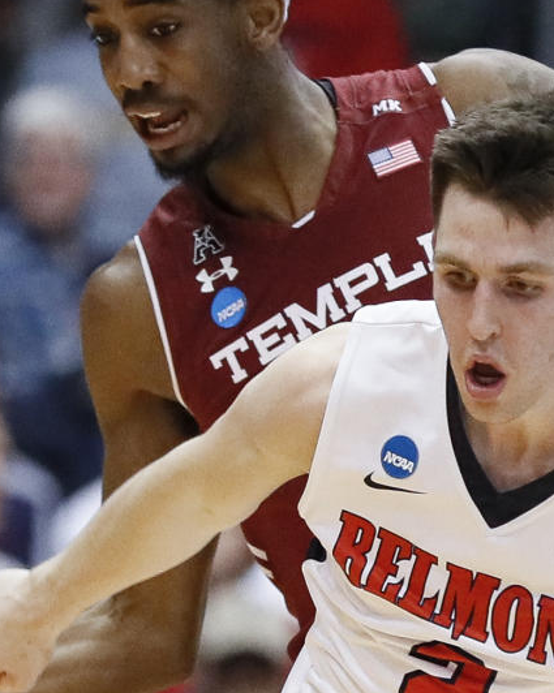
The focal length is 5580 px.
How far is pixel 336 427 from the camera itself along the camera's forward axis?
314 inches

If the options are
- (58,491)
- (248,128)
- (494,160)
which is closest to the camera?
(494,160)

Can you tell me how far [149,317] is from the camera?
9.36 metres

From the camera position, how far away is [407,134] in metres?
9.29

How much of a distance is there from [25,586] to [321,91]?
1354 mm

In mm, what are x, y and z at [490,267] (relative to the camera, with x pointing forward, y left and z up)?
(7462, -286, 105)

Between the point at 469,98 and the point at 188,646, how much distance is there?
3.59ft

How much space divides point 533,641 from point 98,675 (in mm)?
1719

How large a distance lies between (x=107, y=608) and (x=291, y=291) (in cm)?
74

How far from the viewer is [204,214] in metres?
9.35

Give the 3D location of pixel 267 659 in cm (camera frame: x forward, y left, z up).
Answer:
(1519, 2, -85)

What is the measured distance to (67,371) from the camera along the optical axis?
18.6 metres

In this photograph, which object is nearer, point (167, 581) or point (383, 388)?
point (383, 388)

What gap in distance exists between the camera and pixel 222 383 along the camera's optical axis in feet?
30.4

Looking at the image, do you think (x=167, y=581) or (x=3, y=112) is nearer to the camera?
(x=167, y=581)

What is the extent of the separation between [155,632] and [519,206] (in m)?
2.28

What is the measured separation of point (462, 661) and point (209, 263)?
4.74 feet

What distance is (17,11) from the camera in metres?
21.9

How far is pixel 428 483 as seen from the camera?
7.95 m

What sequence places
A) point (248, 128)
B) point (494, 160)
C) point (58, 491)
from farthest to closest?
1. point (58, 491)
2. point (248, 128)
3. point (494, 160)

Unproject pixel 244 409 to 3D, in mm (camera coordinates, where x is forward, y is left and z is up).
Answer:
(8063, 47, -91)

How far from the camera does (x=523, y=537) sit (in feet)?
25.8

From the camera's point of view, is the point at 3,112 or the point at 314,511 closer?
the point at 314,511
